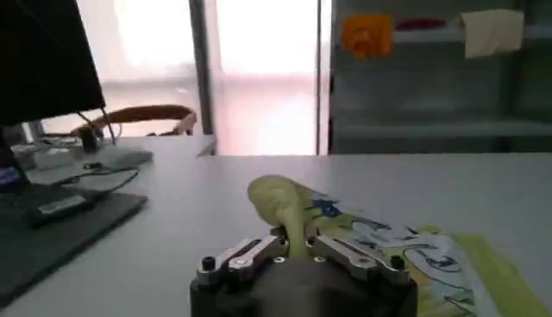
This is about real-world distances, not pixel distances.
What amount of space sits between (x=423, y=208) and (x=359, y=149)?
3.776 feet

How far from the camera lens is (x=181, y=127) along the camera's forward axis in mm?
1380

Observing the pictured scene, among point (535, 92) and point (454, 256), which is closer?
point (454, 256)

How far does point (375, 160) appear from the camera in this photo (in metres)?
0.605

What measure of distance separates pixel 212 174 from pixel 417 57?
1281 mm

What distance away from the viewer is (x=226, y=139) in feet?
6.025

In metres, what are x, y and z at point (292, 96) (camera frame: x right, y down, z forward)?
(0.095, -0.389, 1.699)

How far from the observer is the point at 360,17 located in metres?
1.026

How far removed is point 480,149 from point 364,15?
99.3cm

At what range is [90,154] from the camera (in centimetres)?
68.2

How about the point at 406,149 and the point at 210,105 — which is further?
the point at 210,105

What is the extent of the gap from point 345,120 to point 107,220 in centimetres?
108.3

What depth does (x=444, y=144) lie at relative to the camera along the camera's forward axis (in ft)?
4.861

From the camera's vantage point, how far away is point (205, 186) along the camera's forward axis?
50.6cm

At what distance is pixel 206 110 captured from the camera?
1.777m

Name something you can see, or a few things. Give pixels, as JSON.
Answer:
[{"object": "T-shirt", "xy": [390, 249]}]

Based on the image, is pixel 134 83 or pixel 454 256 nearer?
pixel 454 256

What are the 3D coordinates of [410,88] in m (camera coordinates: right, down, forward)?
(0.680, -0.375, 1.438)
